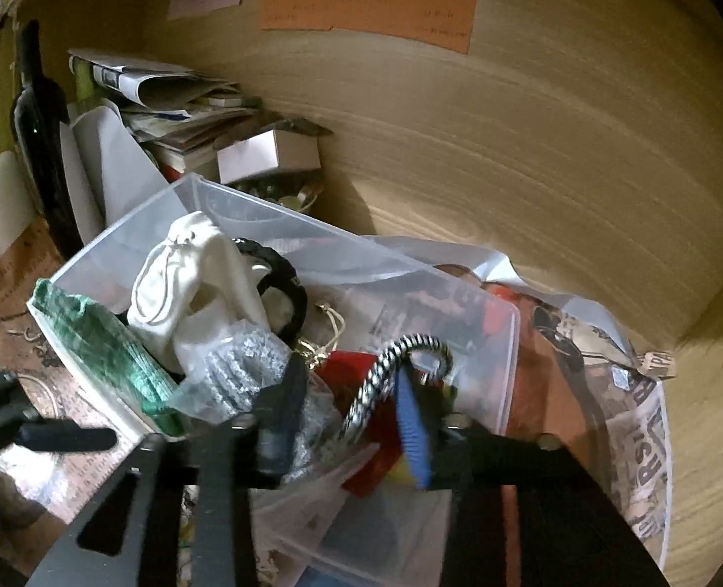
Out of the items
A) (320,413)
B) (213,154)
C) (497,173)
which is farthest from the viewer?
(213,154)

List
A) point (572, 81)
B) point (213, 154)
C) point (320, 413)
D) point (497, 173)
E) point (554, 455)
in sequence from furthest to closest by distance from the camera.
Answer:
1. point (213, 154)
2. point (497, 173)
3. point (572, 81)
4. point (320, 413)
5. point (554, 455)

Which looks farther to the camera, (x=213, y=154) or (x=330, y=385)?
(x=213, y=154)

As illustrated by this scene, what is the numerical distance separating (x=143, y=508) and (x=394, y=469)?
119mm

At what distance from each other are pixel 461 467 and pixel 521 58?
0.24 m

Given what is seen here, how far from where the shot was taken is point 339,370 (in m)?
0.17

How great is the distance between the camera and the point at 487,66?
167mm

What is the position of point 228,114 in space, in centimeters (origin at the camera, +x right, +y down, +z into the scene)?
(-12.3, -16.7, 23.2)

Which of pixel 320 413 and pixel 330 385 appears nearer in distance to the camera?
pixel 320 413

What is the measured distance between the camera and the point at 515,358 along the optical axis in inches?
5.64

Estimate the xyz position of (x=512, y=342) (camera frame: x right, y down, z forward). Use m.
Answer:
(0.081, 0.026, 0.148)

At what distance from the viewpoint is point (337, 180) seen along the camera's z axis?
11.67 inches

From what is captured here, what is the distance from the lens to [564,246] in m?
0.22

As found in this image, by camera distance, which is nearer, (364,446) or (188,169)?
(364,446)

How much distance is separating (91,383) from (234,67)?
335 mm

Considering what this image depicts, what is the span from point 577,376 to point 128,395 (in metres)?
0.35

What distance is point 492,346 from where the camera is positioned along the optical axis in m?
0.17

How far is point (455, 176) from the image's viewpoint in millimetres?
239

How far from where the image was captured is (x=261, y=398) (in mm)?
91

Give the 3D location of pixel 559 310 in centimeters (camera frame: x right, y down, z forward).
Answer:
(19.5, 1.7, 25.7)

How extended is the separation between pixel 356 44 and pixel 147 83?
0.19m

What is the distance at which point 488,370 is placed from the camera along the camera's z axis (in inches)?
6.32
